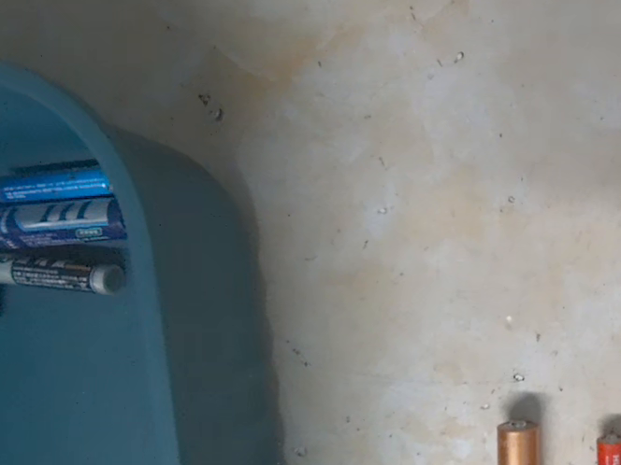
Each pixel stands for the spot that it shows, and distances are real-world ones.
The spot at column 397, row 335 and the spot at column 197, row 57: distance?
Roughly 11.2 centimeters.

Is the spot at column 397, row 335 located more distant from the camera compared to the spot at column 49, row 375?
No.

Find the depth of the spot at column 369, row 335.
Roughly 22.1 centimeters.

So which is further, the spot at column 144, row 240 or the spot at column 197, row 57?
The spot at column 197, row 57.

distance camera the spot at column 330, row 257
Roughly 22.8 centimeters.

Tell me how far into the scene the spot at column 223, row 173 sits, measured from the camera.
Roughly 24.6 centimeters.

